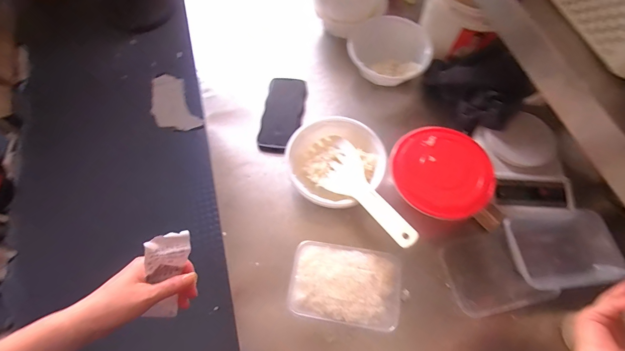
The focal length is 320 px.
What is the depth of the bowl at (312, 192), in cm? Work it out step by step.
Edges: (284, 155), (387, 155)
Physical size ≈ 18.1 cm
Size in the image = 387 - 284 = 103 px
Distance = focal length * physical size / size in the image = 320 * 18.1 / 103 = 56.2 cm
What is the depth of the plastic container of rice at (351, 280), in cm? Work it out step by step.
Edges: (291, 275), (400, 295)
Physical size ≈ 17.1 cm
Size in the image = sqrt((400 - 291)^2 + (295 - 275)^2) = 111 px
Distance = focal length * physical size / size in the image = 320 * 17.1 / 111 = 49.3 cm
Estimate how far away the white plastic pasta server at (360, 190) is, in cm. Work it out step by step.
Edges: (329, 165), (417, 232)
Physical size ≈ 17.1 cm
Size in the image = sqrt((417 - 329)^2 + (232 - 165)^2) = 111 px
Distance = focal length * physical size / size in the image = 320 * 17.1 / 111 = 49.3 cm
